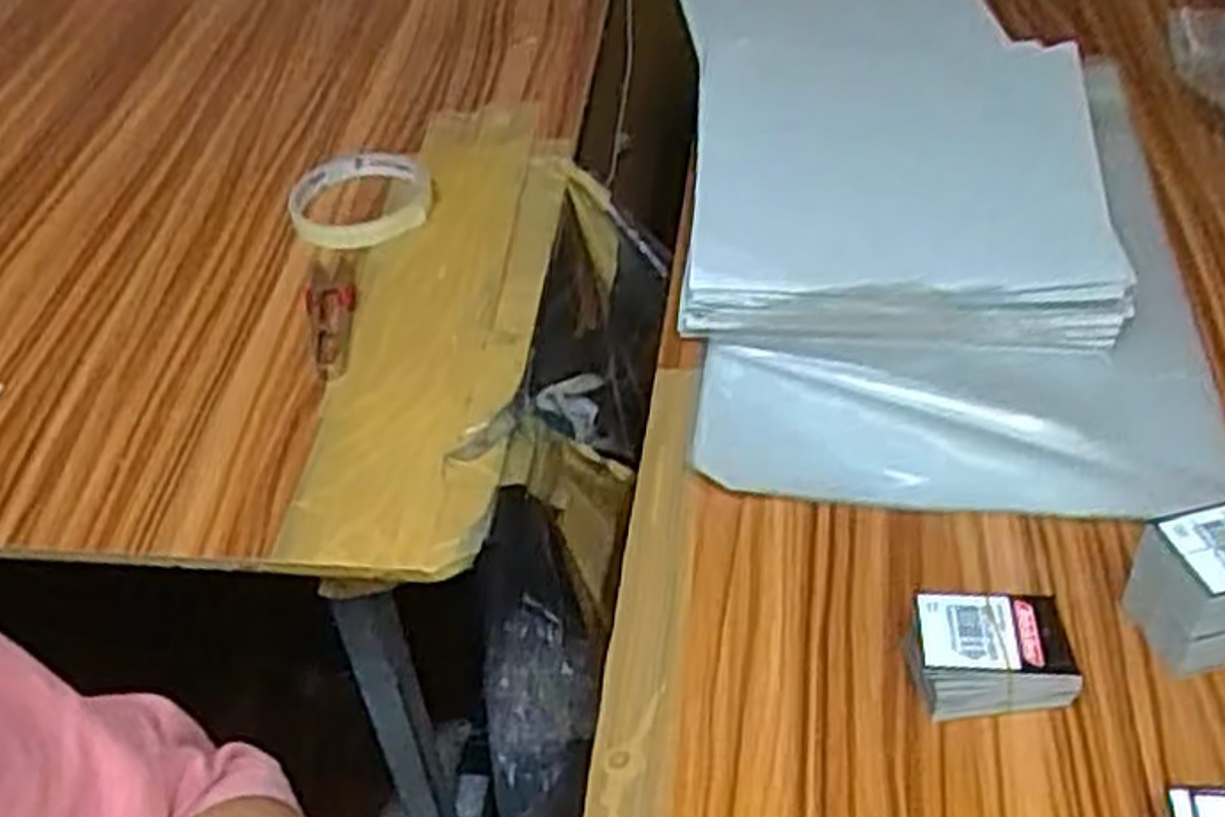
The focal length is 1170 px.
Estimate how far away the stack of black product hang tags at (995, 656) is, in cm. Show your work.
Edge pixels: (908, 657), (1075, 657)
True span ≈ 6.1 cm
Span in pixels = 1075 - 908 = 167 px
Depth = focal length × true span / span in pixels = 1170 × 6.1 / 167 = 42.7 cm
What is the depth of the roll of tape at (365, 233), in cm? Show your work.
Edge pixels: (286, 211), (432, 190)
True span ≈ 8.7 cm
Span in pixels = √((432 - 286)² + (211 - 190)²) = 148 px
Depth = focal length × true span / span in pixels = 1170 × 8.7 / 148 = 68.8 cm
